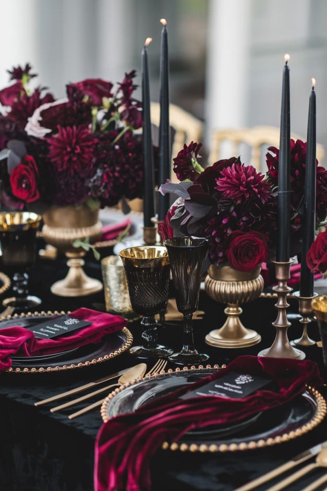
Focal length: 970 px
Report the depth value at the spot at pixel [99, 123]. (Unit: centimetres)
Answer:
about 199.9 cm
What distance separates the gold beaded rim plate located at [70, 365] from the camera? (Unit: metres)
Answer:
about 1.514 m
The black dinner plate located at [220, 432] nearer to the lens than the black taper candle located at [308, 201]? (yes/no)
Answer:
yes
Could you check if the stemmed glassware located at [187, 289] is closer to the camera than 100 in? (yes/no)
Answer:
yes
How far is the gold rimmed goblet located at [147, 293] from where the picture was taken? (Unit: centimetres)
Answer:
about 154.4 cm
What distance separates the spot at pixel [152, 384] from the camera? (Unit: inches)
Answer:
about 56.2 in
